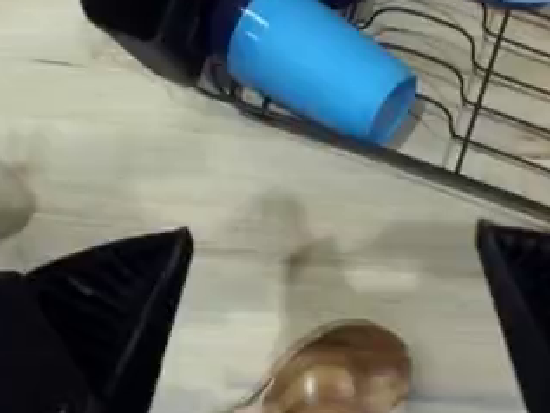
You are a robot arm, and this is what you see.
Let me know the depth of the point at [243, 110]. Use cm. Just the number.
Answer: 47.1
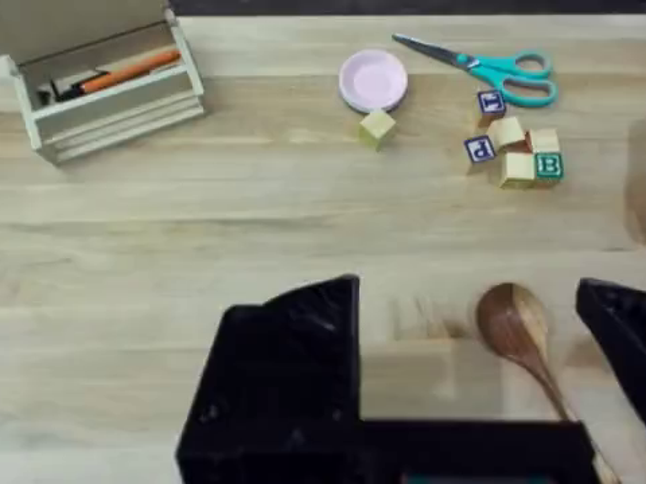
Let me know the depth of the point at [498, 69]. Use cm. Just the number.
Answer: 57.5
